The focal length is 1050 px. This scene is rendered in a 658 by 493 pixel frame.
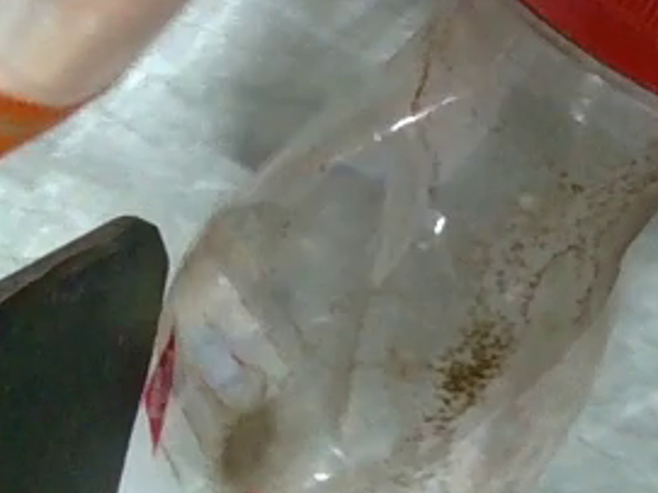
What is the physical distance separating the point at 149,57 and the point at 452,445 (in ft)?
0.253

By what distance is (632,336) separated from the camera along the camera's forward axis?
17.0 cm

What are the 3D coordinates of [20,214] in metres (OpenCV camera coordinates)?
(-0.052, -0.006, 0.189)

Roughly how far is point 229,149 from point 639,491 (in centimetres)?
9.5

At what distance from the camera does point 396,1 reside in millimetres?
148

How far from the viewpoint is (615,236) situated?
12.2cm

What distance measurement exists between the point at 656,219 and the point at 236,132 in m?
0.067

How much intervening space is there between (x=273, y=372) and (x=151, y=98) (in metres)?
0.058

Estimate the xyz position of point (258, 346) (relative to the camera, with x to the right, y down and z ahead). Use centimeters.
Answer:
(-0.8, 1.2, 13.1)

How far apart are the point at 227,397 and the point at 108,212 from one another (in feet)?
0.199

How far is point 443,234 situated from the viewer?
0.120 metres

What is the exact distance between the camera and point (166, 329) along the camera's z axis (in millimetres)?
141

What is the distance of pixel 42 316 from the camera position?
0.114 meters

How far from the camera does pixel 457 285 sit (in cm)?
12.1

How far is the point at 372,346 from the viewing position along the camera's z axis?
0.125 m

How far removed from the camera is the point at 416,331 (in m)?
0.123

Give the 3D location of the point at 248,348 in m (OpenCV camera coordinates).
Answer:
(-0.009, 0.012, 0.132)
